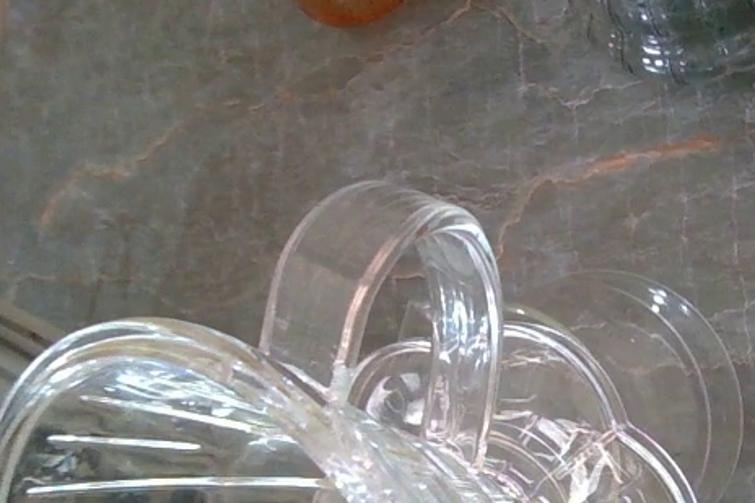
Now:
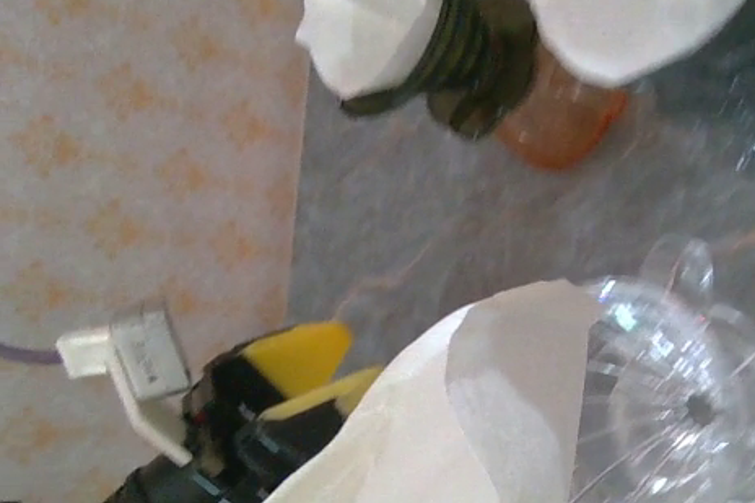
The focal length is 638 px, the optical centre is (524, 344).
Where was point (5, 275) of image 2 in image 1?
out of view
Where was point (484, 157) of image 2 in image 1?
[257, 0]
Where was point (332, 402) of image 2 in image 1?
out of view
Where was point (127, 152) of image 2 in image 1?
out of view
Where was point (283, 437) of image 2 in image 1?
out of view
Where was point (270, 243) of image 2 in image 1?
out of view
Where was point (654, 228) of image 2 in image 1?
[481, 134]
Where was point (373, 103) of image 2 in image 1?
out of view
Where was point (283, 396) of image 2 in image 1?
out of view
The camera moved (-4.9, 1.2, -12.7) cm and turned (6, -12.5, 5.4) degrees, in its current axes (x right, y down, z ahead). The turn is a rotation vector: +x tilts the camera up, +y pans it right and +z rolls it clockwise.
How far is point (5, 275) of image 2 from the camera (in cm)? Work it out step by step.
In image 1: out of view, so can't triangulate
Depth ~ 59.6 cm
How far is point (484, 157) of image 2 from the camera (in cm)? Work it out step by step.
In image 1: (257, 0)
Lens distortion: small
Corrected for the turn = (257, 0) rotated by (-6, 12.5, -5.4) degrees = (393, 118)
Disparity in x = 393 - 484 = -91 px
Pixels from centre = 393 - 524 = -131 px
Depth = (focal length * move right - pixels from centre * move ahead) / disparity = (638 * (-4.9) - (-131) * (-12.7)) / (-91) = (-3126.2 - 1663.7) / (-91) = -4789.9 / (-91) = 52.6 cm
